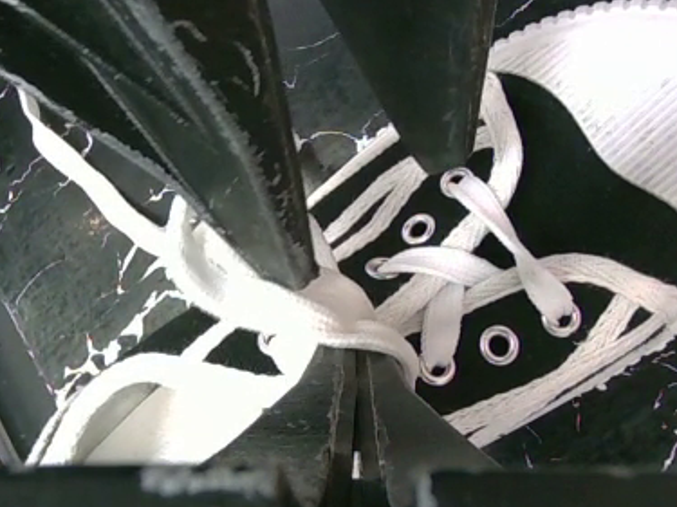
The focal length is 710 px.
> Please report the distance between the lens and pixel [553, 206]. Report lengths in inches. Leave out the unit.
6.6
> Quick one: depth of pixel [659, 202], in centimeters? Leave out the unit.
15.9
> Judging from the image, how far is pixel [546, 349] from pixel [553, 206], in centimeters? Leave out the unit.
3.5
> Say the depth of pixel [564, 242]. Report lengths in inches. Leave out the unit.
6.4
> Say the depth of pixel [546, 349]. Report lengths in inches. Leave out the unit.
6.1
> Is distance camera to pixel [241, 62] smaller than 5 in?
yes
